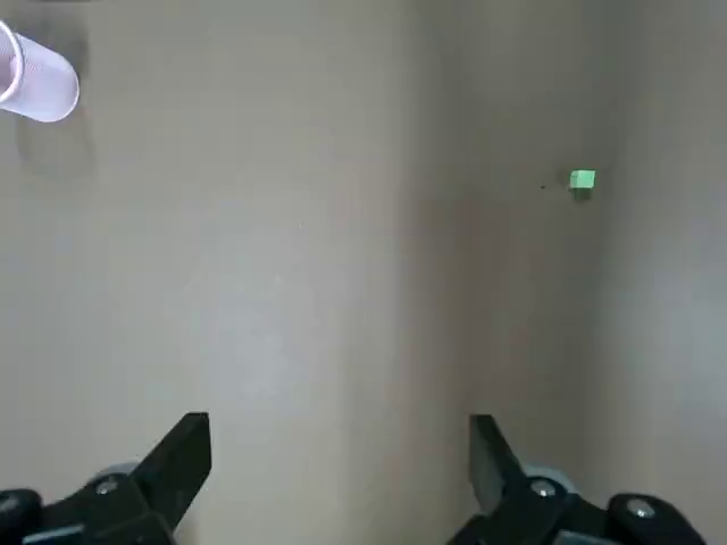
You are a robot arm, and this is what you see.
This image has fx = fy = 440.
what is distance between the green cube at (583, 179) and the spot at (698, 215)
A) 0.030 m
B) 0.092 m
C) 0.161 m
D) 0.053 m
C)
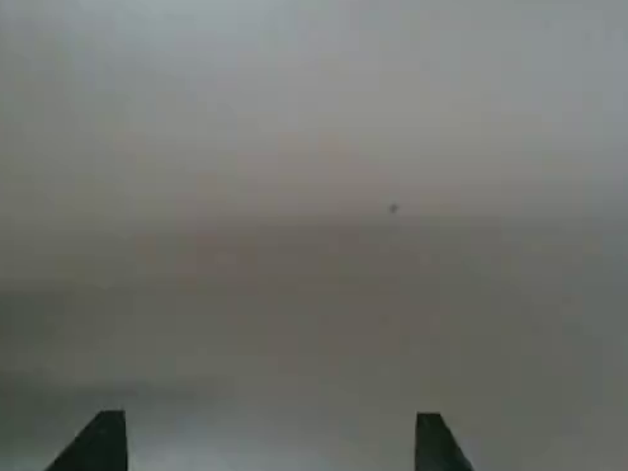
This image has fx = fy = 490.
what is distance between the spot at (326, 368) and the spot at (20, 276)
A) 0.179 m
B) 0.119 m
A)
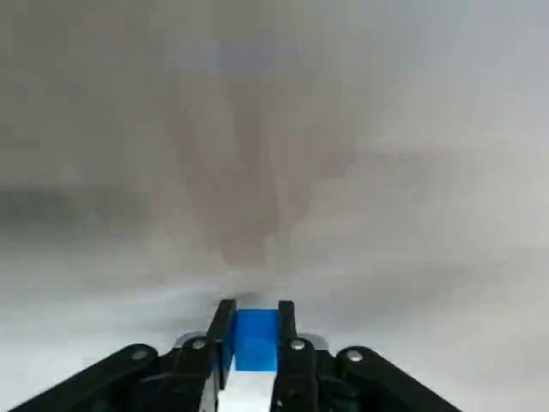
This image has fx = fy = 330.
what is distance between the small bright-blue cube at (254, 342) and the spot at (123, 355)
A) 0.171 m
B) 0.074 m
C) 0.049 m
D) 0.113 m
C)
